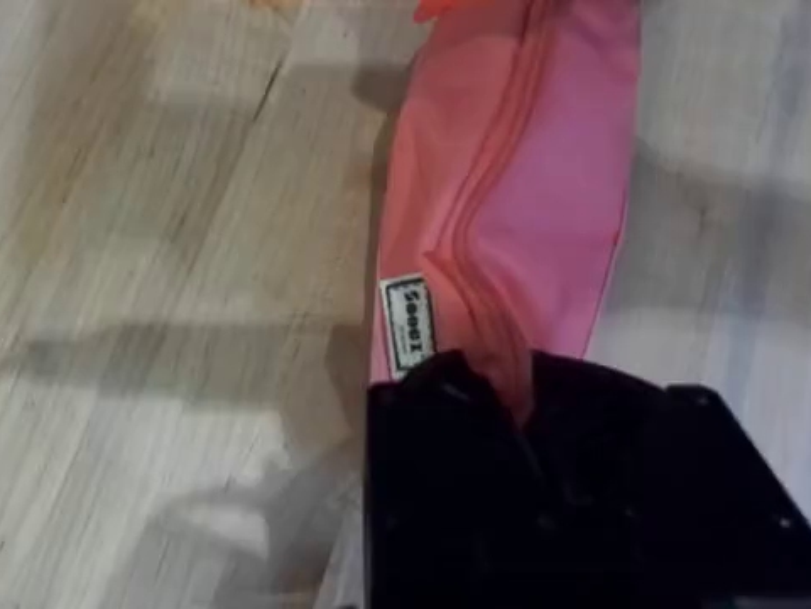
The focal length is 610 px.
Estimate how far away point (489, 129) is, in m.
0.194
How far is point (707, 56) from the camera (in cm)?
30.8
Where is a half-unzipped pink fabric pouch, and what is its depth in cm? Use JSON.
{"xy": [512, 153], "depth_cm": 19.4}
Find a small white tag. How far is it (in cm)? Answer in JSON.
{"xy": [406, 298], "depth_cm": 20.9}
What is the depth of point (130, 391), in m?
0.240
